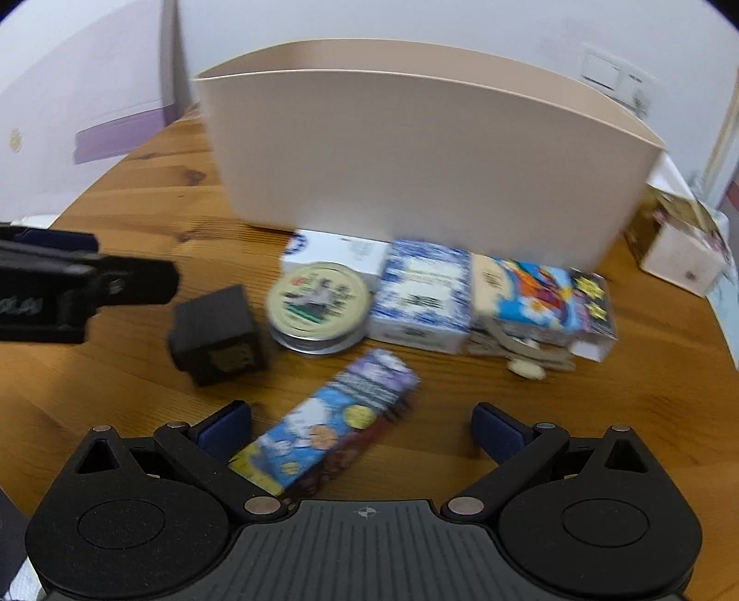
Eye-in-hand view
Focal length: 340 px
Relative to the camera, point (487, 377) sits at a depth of 17cm.
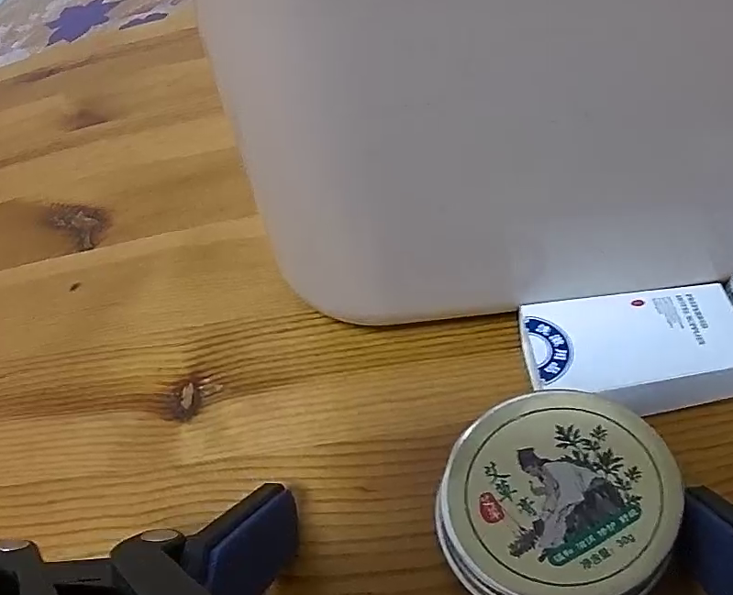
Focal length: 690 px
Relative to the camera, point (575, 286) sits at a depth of 18cm.
